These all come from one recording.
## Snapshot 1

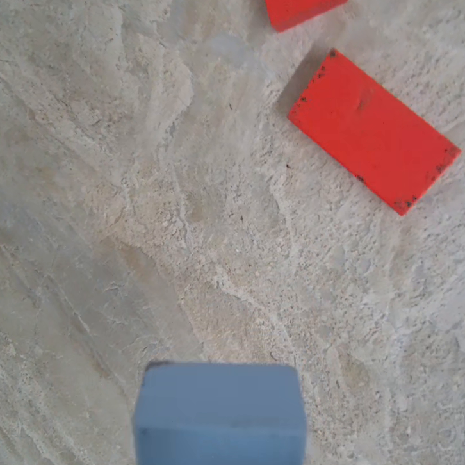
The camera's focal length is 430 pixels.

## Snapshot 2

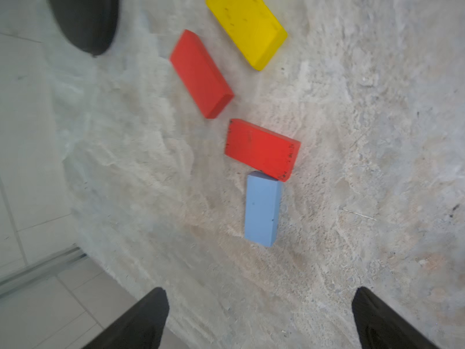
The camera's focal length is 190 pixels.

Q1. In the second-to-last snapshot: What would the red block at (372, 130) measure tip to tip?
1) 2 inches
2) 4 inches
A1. 1)

